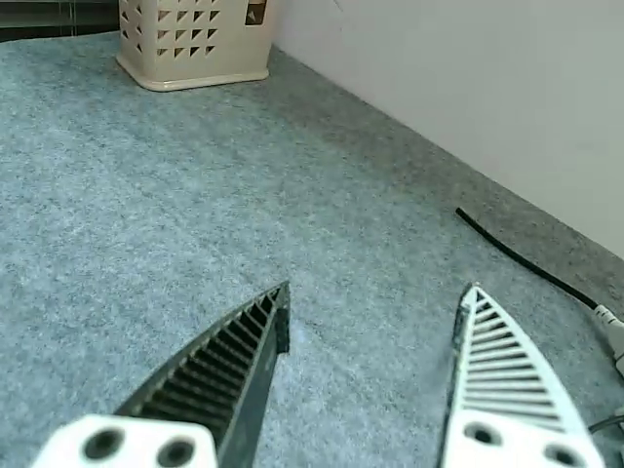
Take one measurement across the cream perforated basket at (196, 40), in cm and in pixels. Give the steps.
True span: about 13.6 cm
Edges: (120, 45), (271, 45)
Apparent span = 271 - 120 = 151 px
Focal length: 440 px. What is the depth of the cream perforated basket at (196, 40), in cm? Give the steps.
Distance = focal length * true span / apparent span = 440 * 13.6 / 151 = 39.6 cm
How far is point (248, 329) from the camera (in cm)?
11.0
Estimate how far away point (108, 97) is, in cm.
35.4
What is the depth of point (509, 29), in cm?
39.0
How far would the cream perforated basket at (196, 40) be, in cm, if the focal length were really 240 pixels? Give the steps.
Distance = focal length * true span / apparent span = 240 * 13.6 / 151 = 21.6 cm
